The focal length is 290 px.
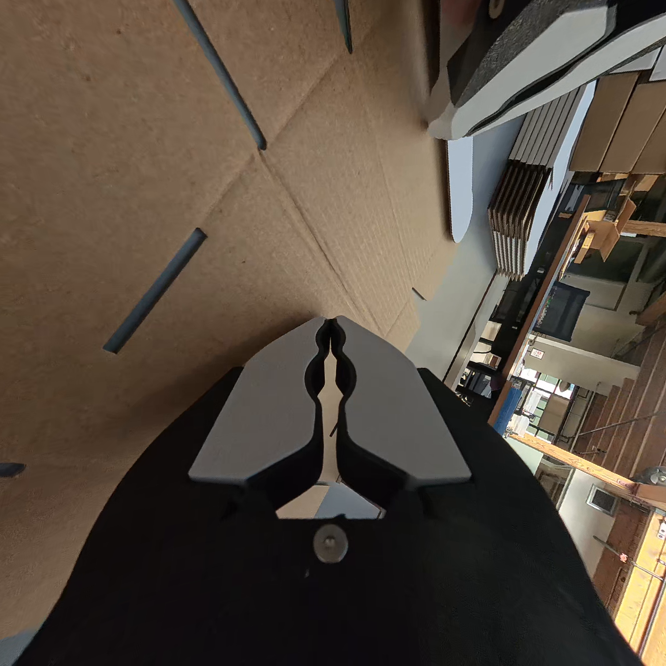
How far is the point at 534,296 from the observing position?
5.863 ft

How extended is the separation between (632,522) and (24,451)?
7.499 m

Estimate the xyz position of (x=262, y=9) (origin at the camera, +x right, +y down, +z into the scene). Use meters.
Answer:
(-0.018, -0.084, 0.078)

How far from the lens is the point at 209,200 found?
0.084m

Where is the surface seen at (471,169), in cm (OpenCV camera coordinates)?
(10.5, -12.4, 22.8)

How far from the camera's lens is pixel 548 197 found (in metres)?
0.351

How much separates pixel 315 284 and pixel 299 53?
7.6cm

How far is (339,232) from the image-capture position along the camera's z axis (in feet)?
0.443

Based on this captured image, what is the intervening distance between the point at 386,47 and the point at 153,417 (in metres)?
0.162

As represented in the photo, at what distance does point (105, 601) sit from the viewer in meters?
0.042

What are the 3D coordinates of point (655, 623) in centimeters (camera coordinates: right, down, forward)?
(443.9, 400.1, 401.8)

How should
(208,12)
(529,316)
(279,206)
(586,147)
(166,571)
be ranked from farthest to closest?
(529,316), (586,147), (279,206), (208,12), (166,571)

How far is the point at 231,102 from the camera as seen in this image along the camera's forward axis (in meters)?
0.080

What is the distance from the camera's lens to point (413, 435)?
7.3 centimetres

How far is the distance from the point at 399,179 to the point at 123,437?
0.547ft

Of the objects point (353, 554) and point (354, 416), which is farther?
point (354, 416)

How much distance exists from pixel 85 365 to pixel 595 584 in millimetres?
7706

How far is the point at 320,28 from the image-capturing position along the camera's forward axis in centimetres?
9.3

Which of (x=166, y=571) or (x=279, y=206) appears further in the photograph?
(x=279, y=206)

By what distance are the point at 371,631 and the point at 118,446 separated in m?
0.084

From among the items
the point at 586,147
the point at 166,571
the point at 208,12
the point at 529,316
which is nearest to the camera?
the point at 166,571

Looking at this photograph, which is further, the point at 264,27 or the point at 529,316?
the point at 529,316

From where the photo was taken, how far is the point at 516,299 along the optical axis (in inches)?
70.00
